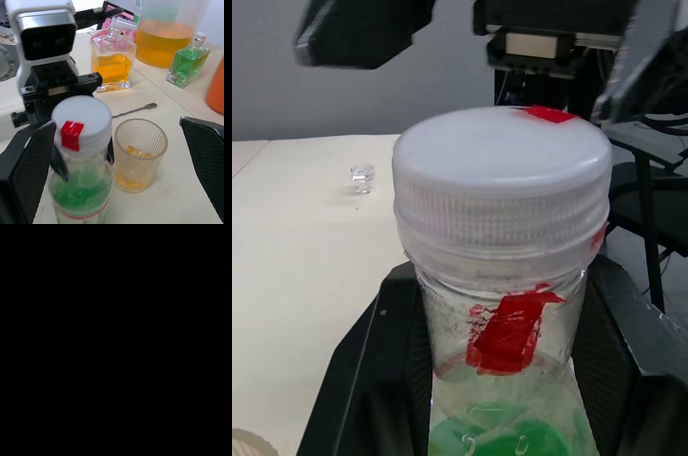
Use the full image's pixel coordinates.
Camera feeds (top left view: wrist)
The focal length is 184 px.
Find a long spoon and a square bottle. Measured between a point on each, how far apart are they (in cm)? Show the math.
Long spoon: at (135, 110), depth ~ 40.5 cm
Square bottle: at (113, 63), depth ~ 41.3 cm
Difference in the image plane ~ 11.6 cm
Depth difference = 41.3 - 40.5 = 0.8 cm
Straight-line distance = sqrt(difference in the image plane**2 + depth difference**2) = sqrt(11.6**2 + 0.8**2) = 11.6 cm
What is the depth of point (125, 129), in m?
0.258
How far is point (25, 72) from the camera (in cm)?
17.2
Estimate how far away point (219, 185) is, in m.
0.071
